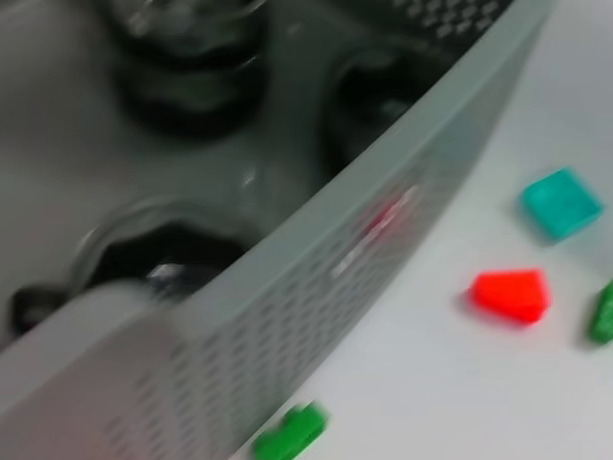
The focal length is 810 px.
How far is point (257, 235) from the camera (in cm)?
36.9
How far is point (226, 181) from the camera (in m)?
0.392
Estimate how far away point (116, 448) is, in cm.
20.6
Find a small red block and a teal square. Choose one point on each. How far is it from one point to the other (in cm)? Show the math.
Small red block: at (512, 294), depth ~ 37.6 cm
Teal square: at (563, 205), depth ~ 41.8 cm
Difference across the image ~ 5.3 cm
Depth difference = 41.8 - 37.6 = 4.2 cm
Distance = sqrt(difference across the image**2 + depth difference**2) = sqrt(5.3**2 + 4.2**2) = 6.8 cm
